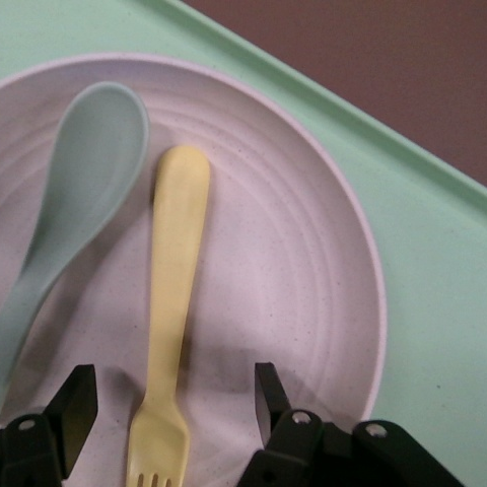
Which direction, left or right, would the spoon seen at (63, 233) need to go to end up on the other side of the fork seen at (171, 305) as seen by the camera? right
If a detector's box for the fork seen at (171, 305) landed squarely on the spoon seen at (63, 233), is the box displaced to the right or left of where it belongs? left
